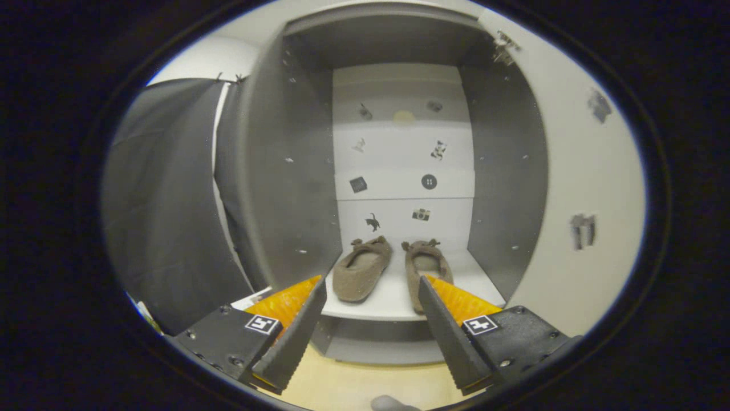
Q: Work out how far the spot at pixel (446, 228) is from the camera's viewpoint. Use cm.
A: 47.4 centimetres.
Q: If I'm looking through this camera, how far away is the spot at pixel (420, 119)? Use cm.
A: 42.8 centimetres.
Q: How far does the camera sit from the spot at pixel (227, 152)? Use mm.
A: 695 millimetres.
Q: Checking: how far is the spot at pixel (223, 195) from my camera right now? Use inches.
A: 28.6 inches.
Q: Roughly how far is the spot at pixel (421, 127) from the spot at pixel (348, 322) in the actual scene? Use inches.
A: 25.1 inches.
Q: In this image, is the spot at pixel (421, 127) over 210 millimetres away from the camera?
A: Yep.
